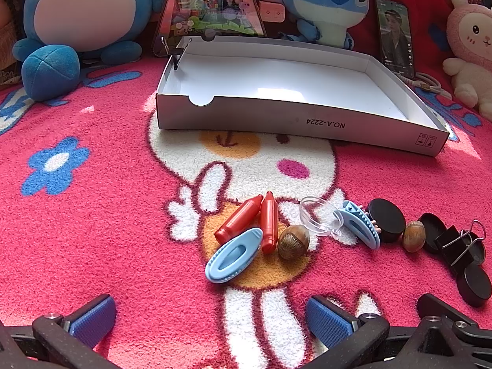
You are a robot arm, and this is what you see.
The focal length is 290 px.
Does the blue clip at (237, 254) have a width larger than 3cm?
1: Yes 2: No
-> 2
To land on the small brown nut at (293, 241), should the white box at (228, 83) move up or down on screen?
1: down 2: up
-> 1
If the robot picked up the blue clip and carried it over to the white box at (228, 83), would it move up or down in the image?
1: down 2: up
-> 2
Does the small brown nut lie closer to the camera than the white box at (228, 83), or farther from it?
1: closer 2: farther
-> 1
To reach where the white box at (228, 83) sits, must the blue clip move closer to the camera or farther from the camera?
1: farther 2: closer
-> 1
